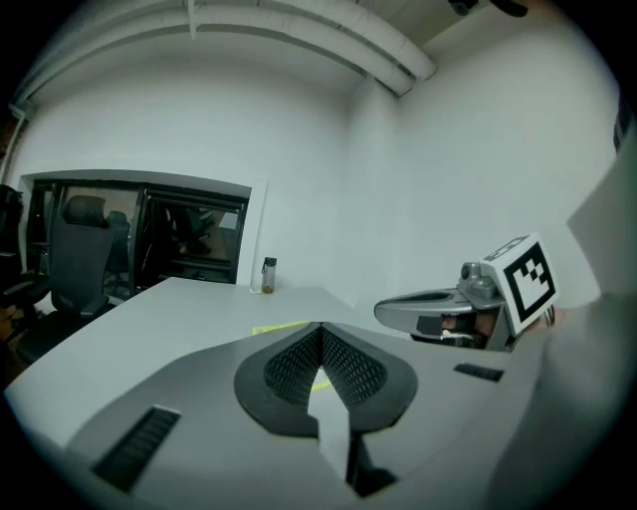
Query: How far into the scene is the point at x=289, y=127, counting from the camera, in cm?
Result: 91.3
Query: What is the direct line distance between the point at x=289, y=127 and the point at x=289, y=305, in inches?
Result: 47.0
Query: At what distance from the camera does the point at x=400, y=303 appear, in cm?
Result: 15.4
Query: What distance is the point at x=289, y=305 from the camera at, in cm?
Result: 68.4
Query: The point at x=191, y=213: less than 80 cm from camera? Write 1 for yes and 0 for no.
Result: 0
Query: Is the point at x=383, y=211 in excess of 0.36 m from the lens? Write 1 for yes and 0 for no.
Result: 1
